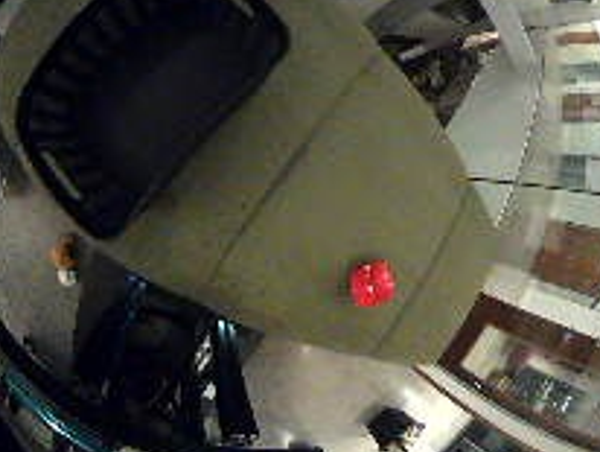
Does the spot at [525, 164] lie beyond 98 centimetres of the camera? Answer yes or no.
yes
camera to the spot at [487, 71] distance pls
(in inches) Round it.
The depth is 115 inches.
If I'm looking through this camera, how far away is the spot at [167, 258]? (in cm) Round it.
Roughly 39 centimetres.
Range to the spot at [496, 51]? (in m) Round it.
Estimated at 2.84 metres.
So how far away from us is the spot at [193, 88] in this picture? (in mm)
Roughly 323 millimetres.
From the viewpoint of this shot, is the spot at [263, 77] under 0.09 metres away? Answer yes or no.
no
